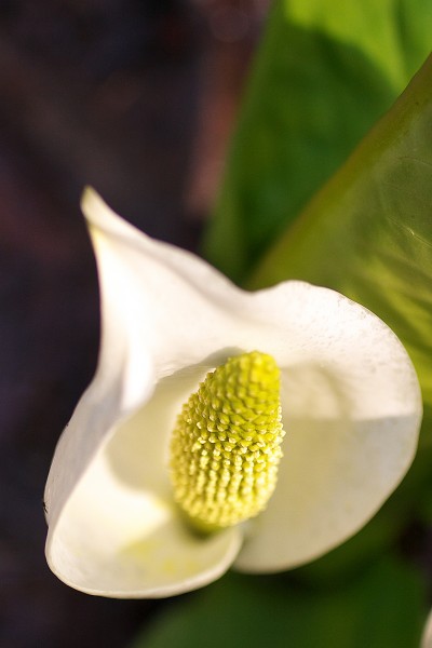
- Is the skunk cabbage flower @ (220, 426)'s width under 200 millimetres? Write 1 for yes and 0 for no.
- 1
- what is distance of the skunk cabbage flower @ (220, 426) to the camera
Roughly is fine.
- Around 23 centimetres.
